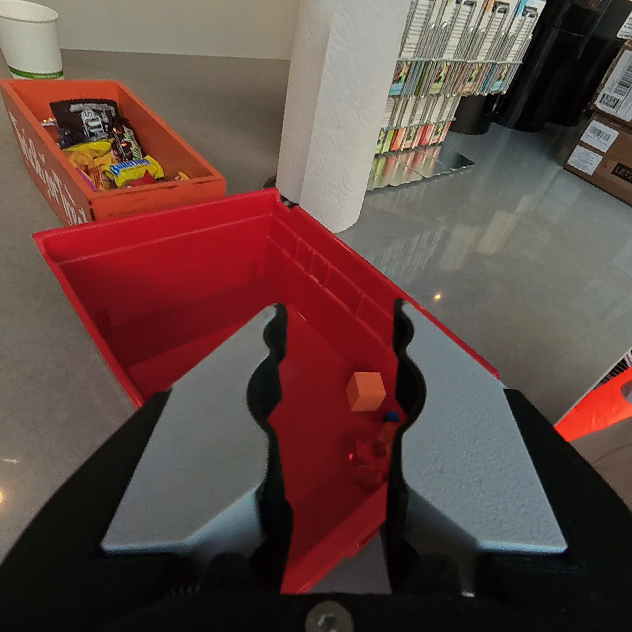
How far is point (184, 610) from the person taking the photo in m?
0.051

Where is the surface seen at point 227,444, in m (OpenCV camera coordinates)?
(-0.017, 0.026, 0.080)

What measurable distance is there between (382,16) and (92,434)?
42.6 cm

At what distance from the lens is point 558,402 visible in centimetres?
41.7

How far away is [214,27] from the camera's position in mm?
1009

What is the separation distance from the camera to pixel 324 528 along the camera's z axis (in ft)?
0.936

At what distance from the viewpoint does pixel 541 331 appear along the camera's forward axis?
0.502 m

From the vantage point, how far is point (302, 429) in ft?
1.121

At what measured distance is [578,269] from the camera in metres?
0.638

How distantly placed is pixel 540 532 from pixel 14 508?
0.322m

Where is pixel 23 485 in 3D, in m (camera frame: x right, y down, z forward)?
(-0.194, 0.115, 0.280)

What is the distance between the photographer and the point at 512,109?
110.2 cm

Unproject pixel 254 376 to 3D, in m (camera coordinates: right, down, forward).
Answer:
(-0.014, 0.015, 0.098)

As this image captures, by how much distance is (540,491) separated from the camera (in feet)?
0.216
